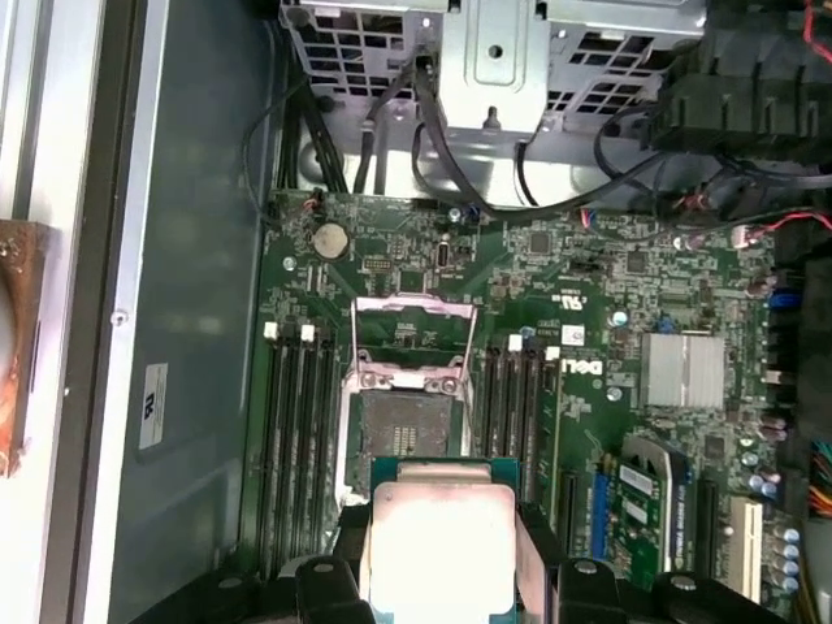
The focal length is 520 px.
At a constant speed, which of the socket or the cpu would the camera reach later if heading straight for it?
the socket
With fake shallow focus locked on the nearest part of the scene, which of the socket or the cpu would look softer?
the socket
